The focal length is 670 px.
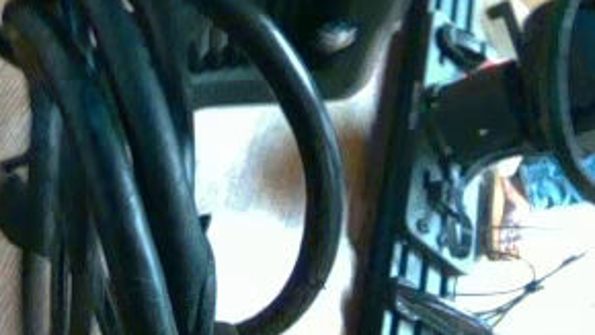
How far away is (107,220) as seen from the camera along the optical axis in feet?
0.24

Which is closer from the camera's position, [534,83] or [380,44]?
[380,44]

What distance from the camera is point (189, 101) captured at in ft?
0.29

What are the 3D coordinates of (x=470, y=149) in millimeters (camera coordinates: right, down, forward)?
(114, -13, 475)

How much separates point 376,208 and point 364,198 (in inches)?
0.49

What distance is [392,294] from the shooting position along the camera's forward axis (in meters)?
0.42

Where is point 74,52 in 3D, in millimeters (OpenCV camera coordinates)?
(-27, -14, 78)

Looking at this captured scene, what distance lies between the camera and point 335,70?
15.9 centimetres

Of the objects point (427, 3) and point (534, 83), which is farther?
point (427, 3)

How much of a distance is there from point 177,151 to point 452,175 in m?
0.42

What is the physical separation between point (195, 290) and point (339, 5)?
8.6 cm

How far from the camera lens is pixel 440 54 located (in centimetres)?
52.8

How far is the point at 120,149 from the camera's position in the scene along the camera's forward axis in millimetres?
75

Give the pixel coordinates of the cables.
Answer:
[126,165]

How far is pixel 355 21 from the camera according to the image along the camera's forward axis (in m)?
0.15

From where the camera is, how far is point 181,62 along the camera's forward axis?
0.09 meters

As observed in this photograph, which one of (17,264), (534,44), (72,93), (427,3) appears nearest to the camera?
(72,93)
